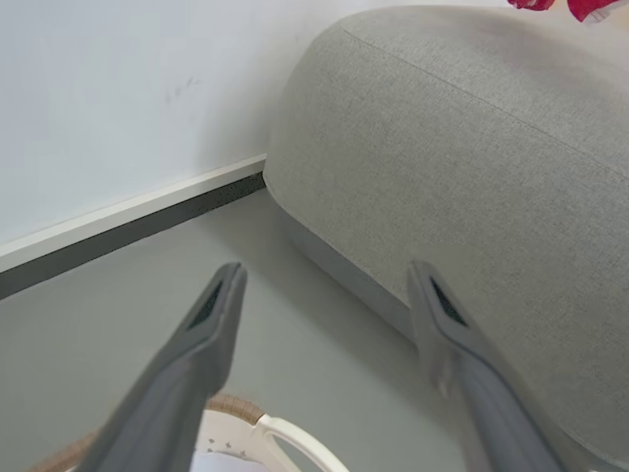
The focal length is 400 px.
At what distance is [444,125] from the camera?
1.151 ft

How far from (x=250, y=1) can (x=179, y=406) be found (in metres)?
0.51

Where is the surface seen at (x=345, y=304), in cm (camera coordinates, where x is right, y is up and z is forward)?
(4.4, -9.6, 55.1)

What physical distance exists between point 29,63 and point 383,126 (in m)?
0.32

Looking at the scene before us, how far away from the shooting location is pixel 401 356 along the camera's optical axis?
0.51 metres

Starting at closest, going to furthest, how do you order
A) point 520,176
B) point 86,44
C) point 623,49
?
point 520,176
point 86,44
point 623,49

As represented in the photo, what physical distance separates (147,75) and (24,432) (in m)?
0.37

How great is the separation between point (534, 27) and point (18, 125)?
1.811 feet

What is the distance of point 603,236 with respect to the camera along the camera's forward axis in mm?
299

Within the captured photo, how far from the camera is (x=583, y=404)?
1.132ft

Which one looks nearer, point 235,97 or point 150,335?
point 150,335

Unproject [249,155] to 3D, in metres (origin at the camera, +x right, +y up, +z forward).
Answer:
(-0.104, 0.129, 0.639)

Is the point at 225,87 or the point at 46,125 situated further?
the point at 225,87

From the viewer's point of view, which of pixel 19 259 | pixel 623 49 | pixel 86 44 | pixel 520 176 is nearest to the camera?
pixel 520 176

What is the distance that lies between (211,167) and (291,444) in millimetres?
431

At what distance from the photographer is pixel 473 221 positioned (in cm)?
35.0

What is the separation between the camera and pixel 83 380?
1.291 ft

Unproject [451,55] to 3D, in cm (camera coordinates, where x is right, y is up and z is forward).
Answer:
(12.9, 17.0, 37.0)

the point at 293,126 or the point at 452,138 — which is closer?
the point at 452,138

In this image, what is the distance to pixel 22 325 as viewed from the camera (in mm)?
418

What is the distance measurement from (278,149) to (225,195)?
190 mm

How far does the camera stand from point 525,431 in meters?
0.06

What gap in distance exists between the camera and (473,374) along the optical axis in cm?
7.1
